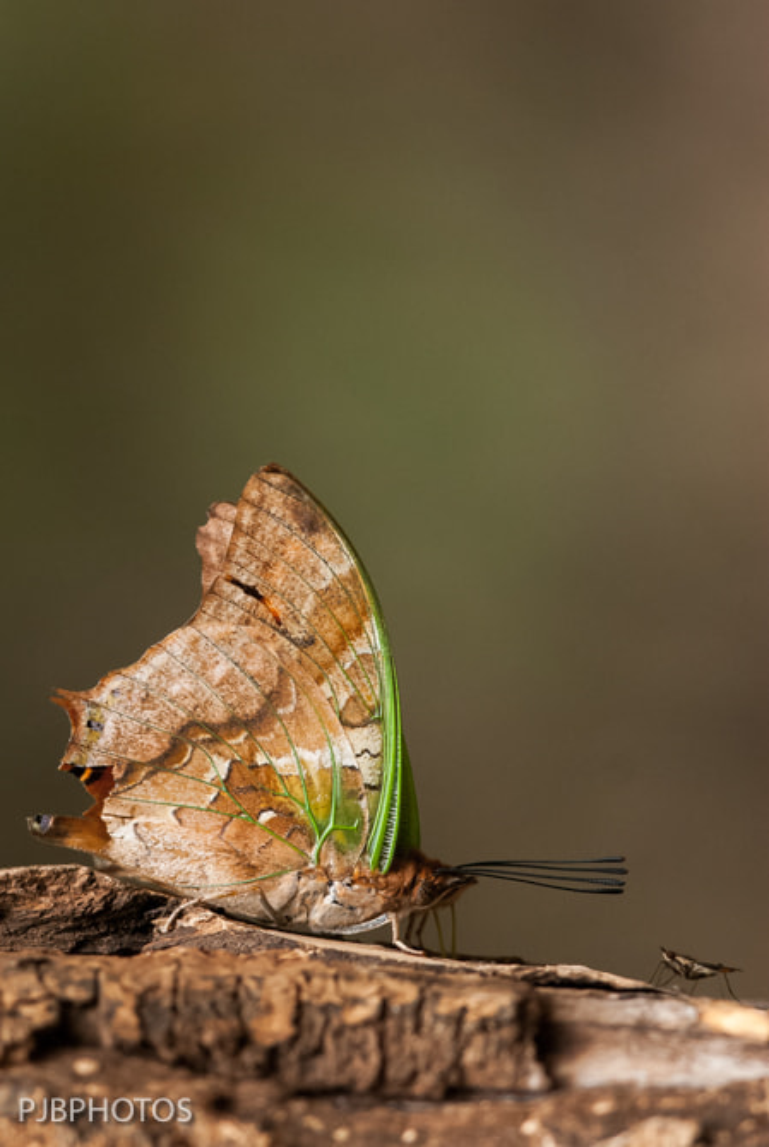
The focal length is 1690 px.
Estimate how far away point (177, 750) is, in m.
0.18
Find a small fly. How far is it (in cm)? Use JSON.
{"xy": [689, 969], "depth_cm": 19.1}
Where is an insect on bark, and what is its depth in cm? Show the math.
Pixel: (271, 743)
Edges: (199, 533), (399, 944)
Span in pixels = sqrt((399 - 199)**2 + (944 - 533)**2) = 457 px
Real span ~ 4.8 cm
Distance = focal length * real span / span in pixels = 1690 * 4.8 / 457 = 17.8 cm
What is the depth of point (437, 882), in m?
0.17
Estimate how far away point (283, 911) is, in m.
0.18
